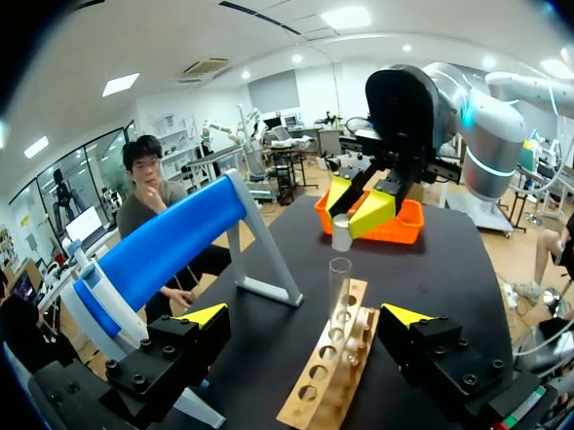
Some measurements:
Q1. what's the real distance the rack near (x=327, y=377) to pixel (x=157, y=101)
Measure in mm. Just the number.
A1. 5173

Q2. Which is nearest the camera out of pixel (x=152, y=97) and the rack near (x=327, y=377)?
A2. rack near (x=327, y=377)

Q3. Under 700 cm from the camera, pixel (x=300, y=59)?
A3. yep

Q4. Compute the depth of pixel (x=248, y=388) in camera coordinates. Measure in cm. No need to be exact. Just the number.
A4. 24

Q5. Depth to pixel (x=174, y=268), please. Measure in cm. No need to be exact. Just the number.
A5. 21

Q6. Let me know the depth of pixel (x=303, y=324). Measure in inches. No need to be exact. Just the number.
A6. 13

